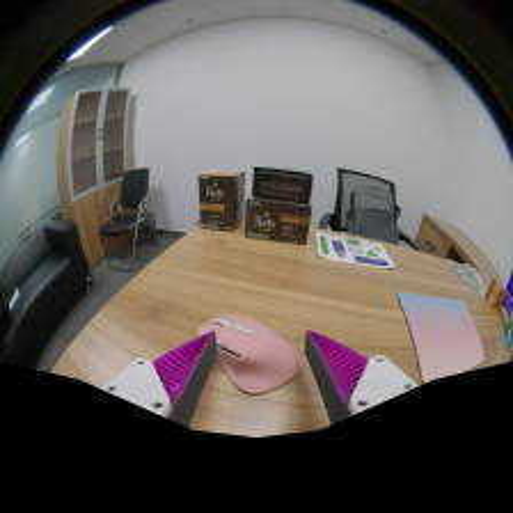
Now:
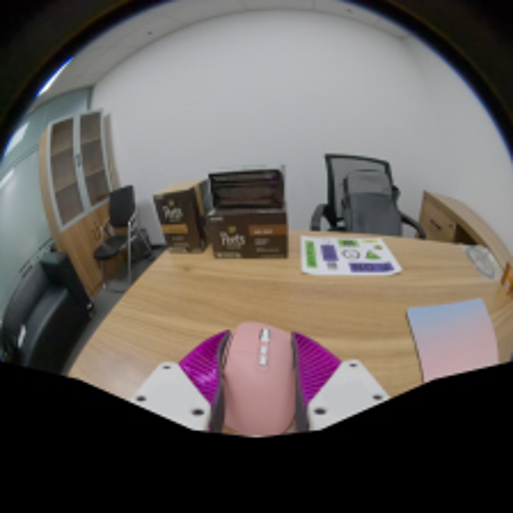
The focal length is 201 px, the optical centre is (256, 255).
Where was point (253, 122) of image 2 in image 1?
[274, 127]
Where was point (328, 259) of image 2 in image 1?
[338, 251]
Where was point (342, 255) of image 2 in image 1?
[348, 249]
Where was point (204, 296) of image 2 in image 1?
[240, 263]
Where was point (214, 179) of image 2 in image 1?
[257, 172]
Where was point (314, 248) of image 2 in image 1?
[327, 241]
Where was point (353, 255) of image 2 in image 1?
[357, 251]
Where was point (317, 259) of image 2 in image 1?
[329, 249]
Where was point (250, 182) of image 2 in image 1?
[287, 179]
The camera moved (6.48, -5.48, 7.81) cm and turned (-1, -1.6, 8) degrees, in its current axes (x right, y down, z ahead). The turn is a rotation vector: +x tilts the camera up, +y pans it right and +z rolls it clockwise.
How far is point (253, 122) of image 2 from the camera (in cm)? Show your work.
Match in image 1: (274, 127)
Lens distortion: too large to triangulate
Depth ≈ 130.5 cm
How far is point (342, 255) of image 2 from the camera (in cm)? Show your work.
Match in image 1: (348, 249)
Lens distortion: too large to triangulate
Depth ≈ 37.6 cm
